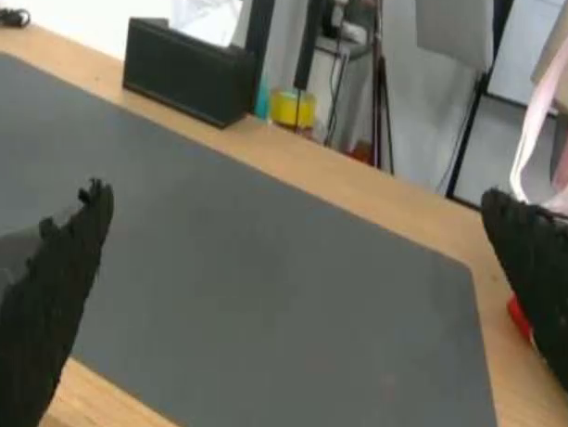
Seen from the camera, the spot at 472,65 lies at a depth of 1743mm.
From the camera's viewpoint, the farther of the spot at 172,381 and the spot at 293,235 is the spot at 293,235.
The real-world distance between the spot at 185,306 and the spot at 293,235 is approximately 182mm.
